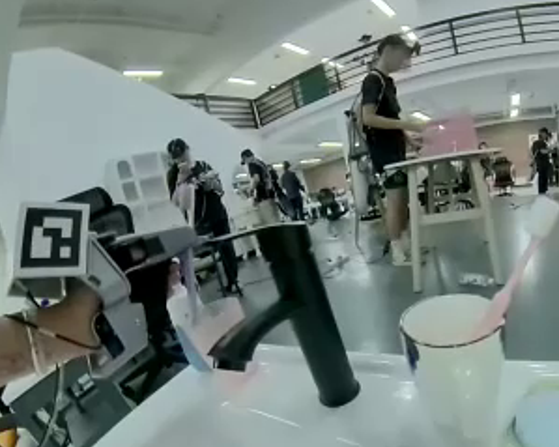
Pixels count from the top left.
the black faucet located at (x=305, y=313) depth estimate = 0.24 m
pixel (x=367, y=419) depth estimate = 0.20 m
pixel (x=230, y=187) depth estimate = 5.20 m
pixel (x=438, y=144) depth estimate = 1.48 m
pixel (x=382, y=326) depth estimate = 1.27 m
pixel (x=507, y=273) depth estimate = 1.29 m
